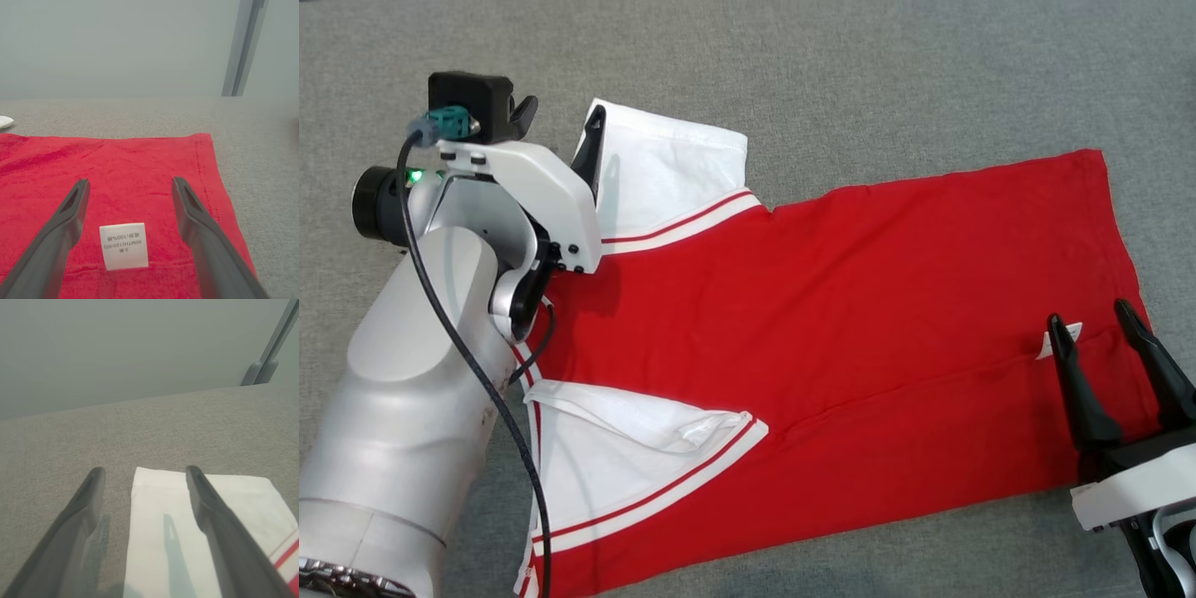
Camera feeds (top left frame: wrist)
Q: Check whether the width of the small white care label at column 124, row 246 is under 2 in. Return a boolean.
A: true
